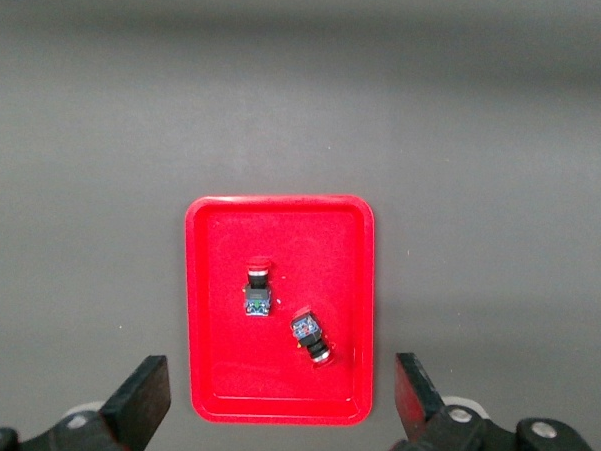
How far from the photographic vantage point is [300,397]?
58.3 cm

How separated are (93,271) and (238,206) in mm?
250

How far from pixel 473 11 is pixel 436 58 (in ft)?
0.262

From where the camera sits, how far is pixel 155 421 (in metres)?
0.139

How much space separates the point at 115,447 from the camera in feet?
0.293

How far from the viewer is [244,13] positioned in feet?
1.823

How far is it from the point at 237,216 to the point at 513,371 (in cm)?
46.7

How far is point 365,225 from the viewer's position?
0.539m

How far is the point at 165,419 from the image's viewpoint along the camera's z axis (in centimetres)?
60.2

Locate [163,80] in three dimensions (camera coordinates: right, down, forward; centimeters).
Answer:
(-19.9, -21.1, 56.9)

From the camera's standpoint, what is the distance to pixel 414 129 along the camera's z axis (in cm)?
54.8

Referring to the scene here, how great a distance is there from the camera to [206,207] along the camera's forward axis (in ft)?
1.828

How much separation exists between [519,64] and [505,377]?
1.476 feet

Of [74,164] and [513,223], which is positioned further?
[74,164]

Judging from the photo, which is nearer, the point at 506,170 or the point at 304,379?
the point at 506,170

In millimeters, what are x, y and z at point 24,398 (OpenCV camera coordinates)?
(-440, 276, 616)

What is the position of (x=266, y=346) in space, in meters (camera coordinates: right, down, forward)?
(-0.051, 0.183, 0.582)

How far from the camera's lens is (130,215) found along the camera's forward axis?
0.586 metres

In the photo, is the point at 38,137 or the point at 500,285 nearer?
the point at 500,285

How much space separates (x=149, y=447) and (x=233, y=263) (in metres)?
0.328

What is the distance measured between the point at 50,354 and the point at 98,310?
0.109 metres
